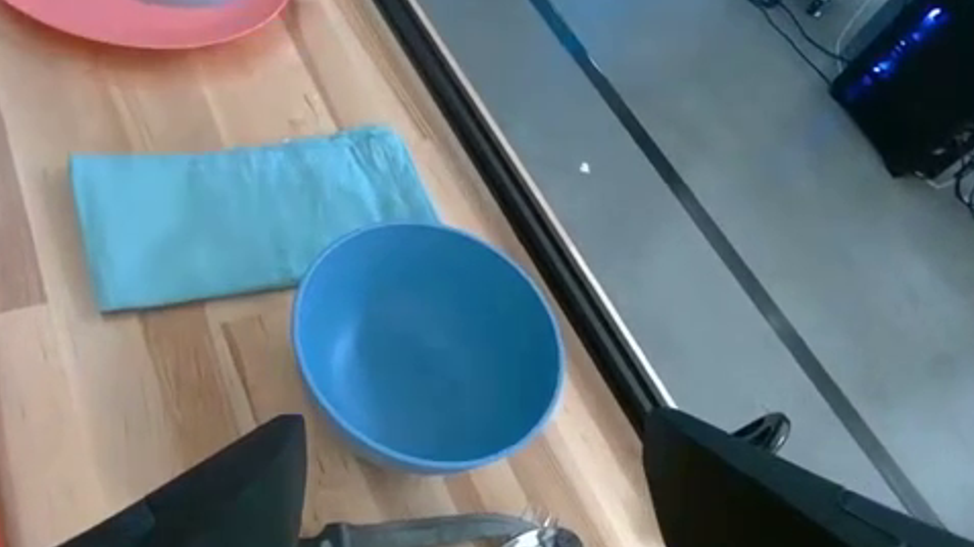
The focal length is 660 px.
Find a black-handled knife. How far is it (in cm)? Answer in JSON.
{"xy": [348, 543], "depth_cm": 34.3}
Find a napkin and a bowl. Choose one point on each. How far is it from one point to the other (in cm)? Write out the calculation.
Napkin: pixel (207, 223), depth ≈ 42.9 cm
Bowl: pixel (425, 331), depth ≈ 41.3 cm
Offset in the image plane ≈ 15.8 cm
Depth offset = 42.9 - 41.3 = 1.6 cm
Total distance = sqrt(offset in the image plane^2 + depth offset^2) = sqrt(15.8^2 + 1.6^2) = 15.9 cm
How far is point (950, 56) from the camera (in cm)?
220.6
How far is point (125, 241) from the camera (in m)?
0.404
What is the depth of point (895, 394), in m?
1.798
